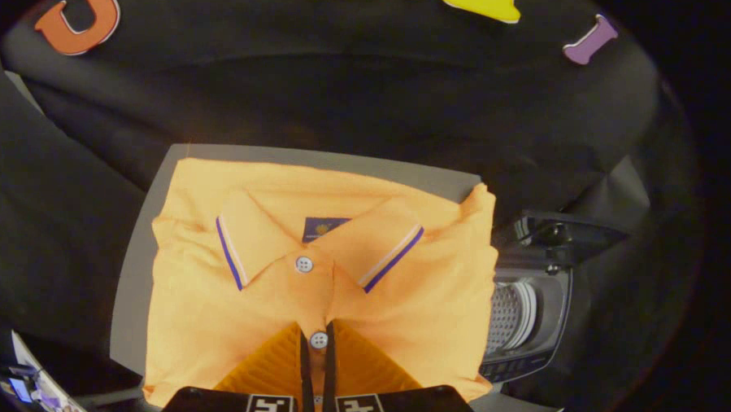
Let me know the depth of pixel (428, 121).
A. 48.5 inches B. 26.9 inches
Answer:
B
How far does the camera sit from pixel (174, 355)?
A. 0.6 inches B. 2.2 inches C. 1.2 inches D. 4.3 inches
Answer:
D
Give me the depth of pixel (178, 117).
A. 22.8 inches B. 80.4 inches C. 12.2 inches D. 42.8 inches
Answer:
A
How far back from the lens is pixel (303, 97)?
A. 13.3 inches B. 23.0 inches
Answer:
B
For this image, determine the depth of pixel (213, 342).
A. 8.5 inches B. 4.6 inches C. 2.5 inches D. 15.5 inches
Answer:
B
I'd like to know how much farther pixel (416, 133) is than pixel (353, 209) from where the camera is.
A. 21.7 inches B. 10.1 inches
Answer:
A
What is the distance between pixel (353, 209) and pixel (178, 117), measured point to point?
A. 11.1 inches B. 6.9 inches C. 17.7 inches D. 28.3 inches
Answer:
D
